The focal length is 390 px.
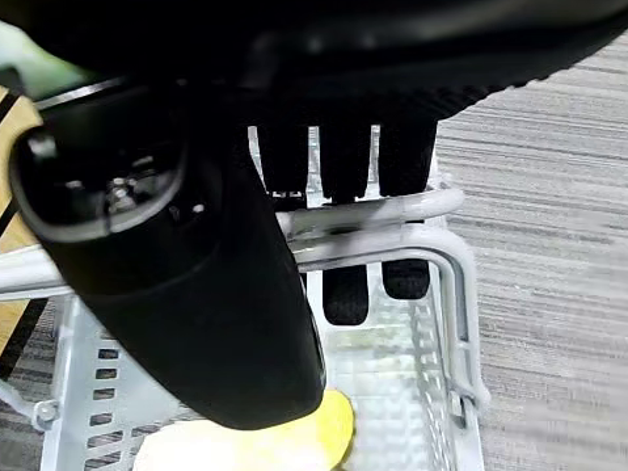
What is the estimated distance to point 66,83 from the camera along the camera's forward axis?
0.169ft

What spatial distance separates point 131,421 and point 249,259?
0.323 m

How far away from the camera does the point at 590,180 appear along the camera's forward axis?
2.585 ft

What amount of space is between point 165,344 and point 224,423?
0.034m

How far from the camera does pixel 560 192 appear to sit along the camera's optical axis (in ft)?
2.543

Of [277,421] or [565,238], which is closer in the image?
[277,421]

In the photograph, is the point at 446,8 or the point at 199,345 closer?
the point at 446,8

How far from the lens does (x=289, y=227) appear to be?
0.325 feet

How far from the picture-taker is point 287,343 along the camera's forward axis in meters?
0.078

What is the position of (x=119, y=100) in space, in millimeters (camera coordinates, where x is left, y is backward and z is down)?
(25, -52, -18)

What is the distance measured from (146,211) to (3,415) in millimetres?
726

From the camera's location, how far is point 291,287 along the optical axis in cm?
7.5

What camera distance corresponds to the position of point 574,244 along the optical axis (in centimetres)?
70.8

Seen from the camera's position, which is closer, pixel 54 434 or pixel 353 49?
pixel 353 49

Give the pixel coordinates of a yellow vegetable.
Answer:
(243, 467)

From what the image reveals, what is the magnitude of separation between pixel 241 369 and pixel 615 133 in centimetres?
105.8

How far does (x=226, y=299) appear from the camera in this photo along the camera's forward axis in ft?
0.210

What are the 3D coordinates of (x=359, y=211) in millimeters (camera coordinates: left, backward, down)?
(-12, -101, -6)
